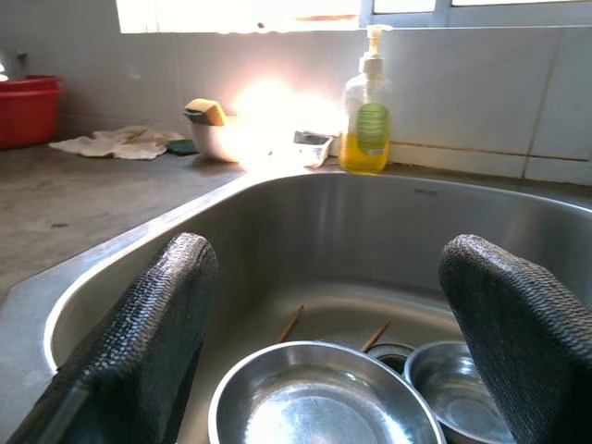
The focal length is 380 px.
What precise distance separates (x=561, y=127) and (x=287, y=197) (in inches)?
14.49

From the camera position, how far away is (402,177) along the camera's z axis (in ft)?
1.728

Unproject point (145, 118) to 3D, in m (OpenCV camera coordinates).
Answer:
(-0.306, -0.200, 0.754)

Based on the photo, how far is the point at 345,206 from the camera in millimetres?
544

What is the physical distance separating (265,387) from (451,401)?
0.662 feet

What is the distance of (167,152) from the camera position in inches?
25.21

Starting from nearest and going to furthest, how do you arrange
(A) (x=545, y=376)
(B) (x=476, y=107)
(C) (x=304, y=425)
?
(A) (x=545, y=376) → (C) (x=304, y=425) → (B) (x=476, y=107)

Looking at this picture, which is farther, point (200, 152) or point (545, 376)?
point (200, 152)

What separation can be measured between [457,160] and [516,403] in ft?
1.721

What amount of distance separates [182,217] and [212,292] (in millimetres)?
279

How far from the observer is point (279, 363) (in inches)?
14.81

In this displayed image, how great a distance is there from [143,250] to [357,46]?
42.5 centimetres

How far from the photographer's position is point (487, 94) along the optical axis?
0.505 meters

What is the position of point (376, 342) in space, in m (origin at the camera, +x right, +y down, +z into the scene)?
(0.107, 0.168, 0.505)

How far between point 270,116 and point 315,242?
239 millimetres

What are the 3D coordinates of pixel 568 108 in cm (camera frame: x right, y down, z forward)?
(34.4, -13.9, 47.7)

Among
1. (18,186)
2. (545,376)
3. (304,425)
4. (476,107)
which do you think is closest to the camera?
(545,376)

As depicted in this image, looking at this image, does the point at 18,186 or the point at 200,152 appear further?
the point at 200,152

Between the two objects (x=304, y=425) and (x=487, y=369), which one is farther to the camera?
(x=304, y=425)

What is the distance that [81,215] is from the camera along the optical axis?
1.189 feet

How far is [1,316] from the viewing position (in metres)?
0.209

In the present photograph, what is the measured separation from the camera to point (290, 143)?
1.807 feet

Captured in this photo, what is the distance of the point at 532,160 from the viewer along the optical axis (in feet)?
1.676
